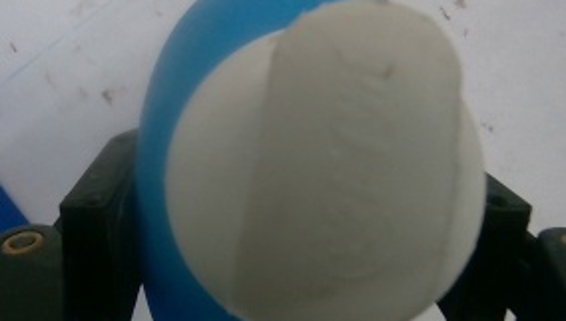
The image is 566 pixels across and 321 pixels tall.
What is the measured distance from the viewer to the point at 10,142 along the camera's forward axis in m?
0.217

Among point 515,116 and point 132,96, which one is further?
point 515,116

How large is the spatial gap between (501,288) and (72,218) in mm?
77

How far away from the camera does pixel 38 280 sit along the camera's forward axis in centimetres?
5.8

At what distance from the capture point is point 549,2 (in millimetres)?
244

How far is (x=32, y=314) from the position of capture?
0.174 ft

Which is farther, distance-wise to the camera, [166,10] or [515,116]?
[515,116]

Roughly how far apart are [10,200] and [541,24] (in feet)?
0.983

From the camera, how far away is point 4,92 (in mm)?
215

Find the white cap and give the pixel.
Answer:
[337,180]

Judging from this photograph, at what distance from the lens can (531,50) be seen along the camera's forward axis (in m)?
0.245

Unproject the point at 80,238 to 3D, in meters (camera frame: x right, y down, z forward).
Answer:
(-0.034, 0.013, 0.070)

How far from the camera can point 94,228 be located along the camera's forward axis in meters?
0.069

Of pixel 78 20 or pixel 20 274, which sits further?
pixel 78 20

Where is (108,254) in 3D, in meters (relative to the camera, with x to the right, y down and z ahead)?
(-0.029, 0.016, 0.070)

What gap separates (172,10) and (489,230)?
193 mm

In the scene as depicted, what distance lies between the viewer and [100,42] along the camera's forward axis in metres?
0.219
